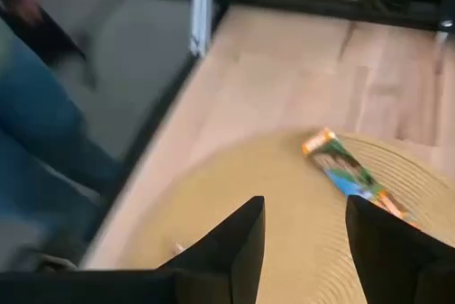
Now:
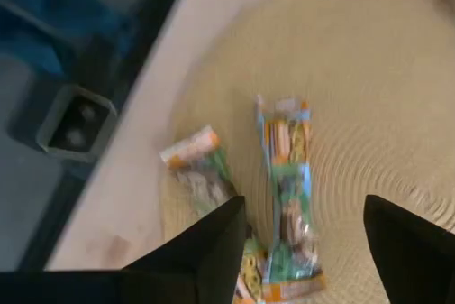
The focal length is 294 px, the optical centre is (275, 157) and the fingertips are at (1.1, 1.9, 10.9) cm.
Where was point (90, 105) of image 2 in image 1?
[50, 265]
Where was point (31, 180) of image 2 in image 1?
out of view
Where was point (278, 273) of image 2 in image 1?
out of view
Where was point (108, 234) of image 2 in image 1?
out of view
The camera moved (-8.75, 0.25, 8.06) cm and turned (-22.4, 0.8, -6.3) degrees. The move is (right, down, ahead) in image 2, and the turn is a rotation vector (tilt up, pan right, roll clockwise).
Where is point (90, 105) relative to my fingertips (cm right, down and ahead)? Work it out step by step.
Match in image 1: (50, 265)
Lens distortion: small
Without the rotation = (50, 265) rotated by (22.4, -0.8, 6.3) degrees = (50, 122)
Disparity in x = 50 − 90 = -40 px
Pixels from centre = 50 − 275 = -225 px
Depth = (focal length × move right − pixels from centre × move ahead) ÷ disparity = (294 × (-8.75) − (-225) × 8.06) ÷ (-40) = (-2572.5 − (-1813.5)) ÷ (-40) = -759 ÷ (-40) = 19.0 cm
Right of the camera = (x − centre x) × depth ÷ focal length = (90 − 275) × 19.0 ÷ 294 = -12.0 cm
Down from the camera = (y − centre y) × depth ÷ focal length = (105 − 157) × 19.0 ÷ 294 = -3.4 cm
Offset = (right, down, depth) − fingertips = (-12.0, -3.4, 19.0) − (1.1, 1.9, 10.9) = (-13.1, -5.3, 8.1) cm
Between the fingers? no
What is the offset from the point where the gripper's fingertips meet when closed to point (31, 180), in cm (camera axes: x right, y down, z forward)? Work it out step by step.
Match in image 1: out of view, so can't triangulate
Depth ≈ 22.0 cm
Right of the camera ≈ -18.5 cm
Down from the camera ≈ 1.8 cm
Offset = (right, down, depth) − fingertips = (-18.5, 1.8, 22.0) − (1.1, 1.9, 10.9) = (-19.6, -0.1, 11.1) cm
Between the fingers? no
